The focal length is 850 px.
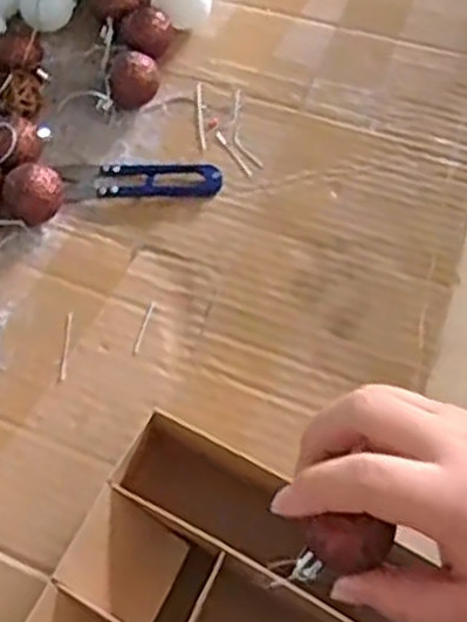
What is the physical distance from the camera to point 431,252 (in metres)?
0.53

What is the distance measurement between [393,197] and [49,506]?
0.28 meters

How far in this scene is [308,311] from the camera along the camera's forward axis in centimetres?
50.9

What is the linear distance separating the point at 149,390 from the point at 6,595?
4.98 inches

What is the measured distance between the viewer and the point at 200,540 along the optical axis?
425 millimetres

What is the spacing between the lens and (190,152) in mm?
560

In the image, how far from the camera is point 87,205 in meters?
0.54

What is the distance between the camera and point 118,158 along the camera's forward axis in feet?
1.82

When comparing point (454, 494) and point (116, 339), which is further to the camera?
point (116, 339)

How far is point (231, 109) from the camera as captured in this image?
1.888 ft

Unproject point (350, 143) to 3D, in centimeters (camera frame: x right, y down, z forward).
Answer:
(7.7, -11.1, 56.5)

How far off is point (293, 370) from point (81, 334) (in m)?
0.12

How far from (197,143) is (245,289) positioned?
0.11 m

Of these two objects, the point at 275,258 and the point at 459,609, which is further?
the point at 275,258

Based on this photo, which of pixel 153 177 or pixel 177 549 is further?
pixel 153 177

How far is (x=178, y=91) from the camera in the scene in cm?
58.3

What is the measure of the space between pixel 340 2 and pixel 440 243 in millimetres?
213

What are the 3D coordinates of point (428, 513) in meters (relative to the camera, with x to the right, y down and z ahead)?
(0.068, 0.070, 0.327)

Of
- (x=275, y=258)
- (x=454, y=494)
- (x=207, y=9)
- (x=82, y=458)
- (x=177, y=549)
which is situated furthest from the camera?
(x=207, y=9)

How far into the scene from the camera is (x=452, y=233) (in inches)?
21.10

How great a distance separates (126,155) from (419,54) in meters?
0.22

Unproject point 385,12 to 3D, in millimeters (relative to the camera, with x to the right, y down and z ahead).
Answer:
(114, -222, 625)

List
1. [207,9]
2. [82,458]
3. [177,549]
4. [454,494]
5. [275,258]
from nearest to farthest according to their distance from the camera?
[454,494]
[177,549]
[82,458]
[275,258]
[207,9]
